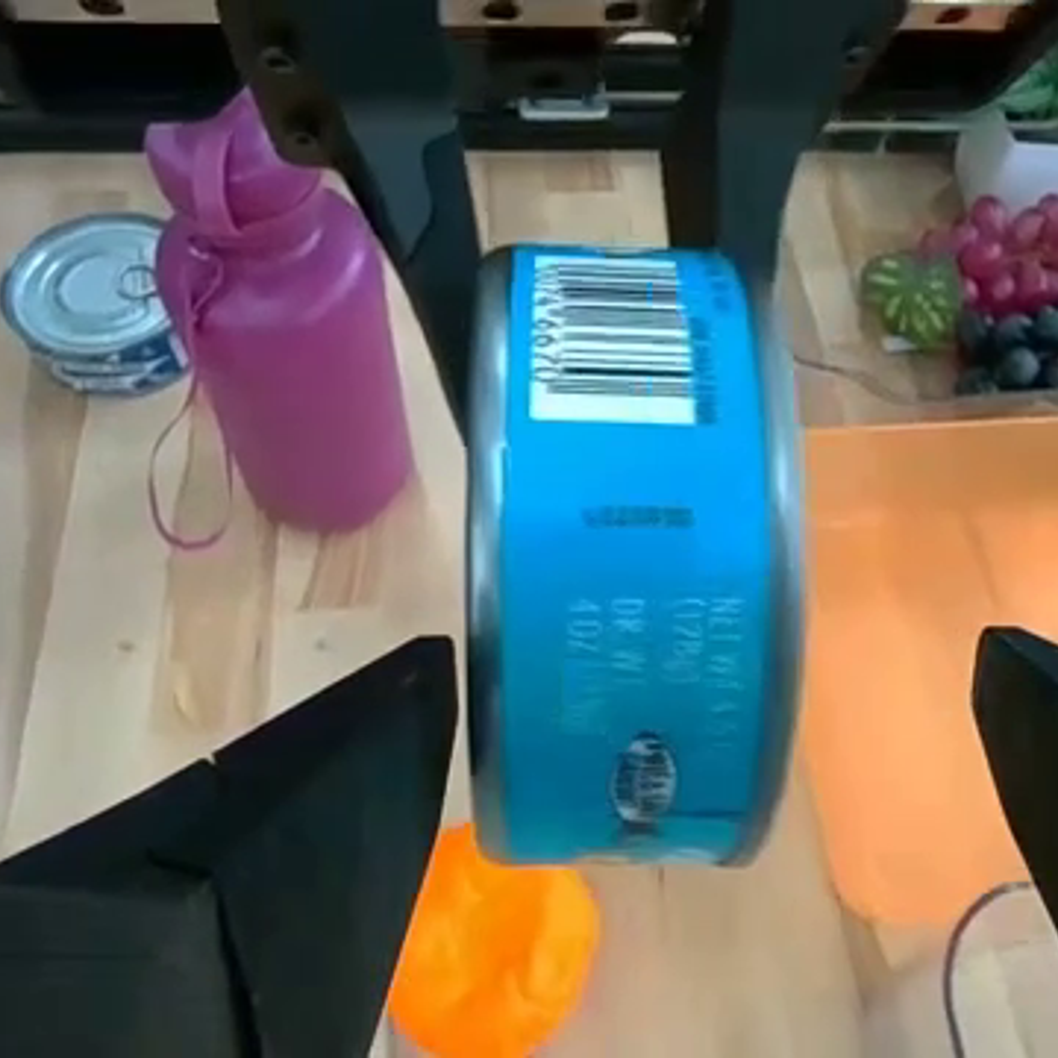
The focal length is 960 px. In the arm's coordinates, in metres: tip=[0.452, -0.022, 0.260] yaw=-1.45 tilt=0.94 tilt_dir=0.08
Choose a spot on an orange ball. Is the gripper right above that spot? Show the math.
Orange ball: pixel (506, 921)
Going straight down, the gripper lands at: (737, 683)
Offset right in the image ≈ -0.040 m
Offset up in the image ≈ 0.012 m, after correcting for the viewing angle (in raw pixels, the point is below the landing spot)
Image right, in the arm's axes = (cos(yaw), sin(yaw)) = (cos(-1.45), sin(-1.45)) = (0.121, -0.993)
Image up, in the arm's axes = (-sin(yaw), cos(yaw)) = (0.993, 0.121)
Move = offset right × image right + offset up × image up = -0.040 × (0.121, -0.993) + 0.012 × (0.993, 0.121) = (0.007, 0.041) m
New position = tip + move = (0.452, -0.022) + (0.007, 0.041) = (0.459, 0.019) m
Distance to move = √(0.007² + 0.041²) = 0.042 m
Lined up (within 0.02 m)? 0.042 ≥ 0.02, so no
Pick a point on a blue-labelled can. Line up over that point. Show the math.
Blue-labelled can: pixel (636, 471)
Going straight down, the gripper lands at: (737, 683)
Offset right in the image ≈ -0.014 m
Offset up in the image ≈ 0.012 m
Image right, in the arm's axes = (cos(yaw), sin(yaw)) = (cos(-1.45), sin(-1.45)) = (0.121, -0.993)
Image up, in the arm's axes = (-sin(yaw), cos(yaw)) = (0.993, 0.121)
Move = offset right × image right + offset up × image up = -0.014 × (0.121, -0.993) + 0.012 × (0.993, 0.121) = (0.010, 0.015) m
New position = tip + move = (0.452, -0.022) + (0.010, 0.015) = (0.462, -0.007) m
Distance to move = √(0.010² + 0.015²) = 0.018 m
Lined up to begin with (within 0.02 m)? 0.018 < 0.02, so yes
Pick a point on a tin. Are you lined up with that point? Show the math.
Tin: pixel (80, 304)
Going straight down, the gripper lands at: (737, 683)
Offset right in the image ≈ -0.247 m
Offset up in the image ≈ 0.264 m
Image right, in the arm's axes = (cos(yaw), sin(yaw)) = (cos(-1.45), sin(-1.45)) = (0.121, -0.993)
Image up, in the arm's axes = (-sin(yaw), cos(yaw)) = (0.993, 0.121)
Move = offset right × image right + offset up × image up = -0.247 × (0.121, -0.993) + 0.264 × (0.993, 0.121) = (0.232, 0.277) m
New position = tip + move = (0.452, -0.022) + (0.232, 0.277) = (0.684, 0.255) m
Distance to move = √(0.232² + 0.277²) = 0.361 m
Lined up (within 0.02 m)? 0.361 ≥ 0.02, so no
